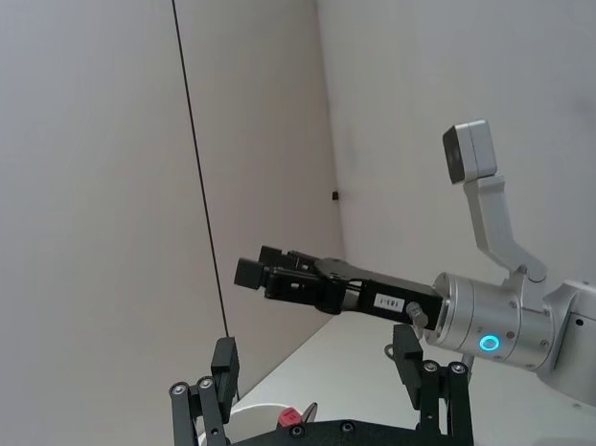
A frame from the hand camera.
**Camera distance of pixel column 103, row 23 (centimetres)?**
That's 38.0 cm.

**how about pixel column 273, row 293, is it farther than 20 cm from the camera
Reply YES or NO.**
YES

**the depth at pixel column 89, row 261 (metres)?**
Estimated at 0.360 m.

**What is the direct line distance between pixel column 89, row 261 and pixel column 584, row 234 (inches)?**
28.6 in

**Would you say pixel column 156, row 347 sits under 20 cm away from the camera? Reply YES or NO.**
NO

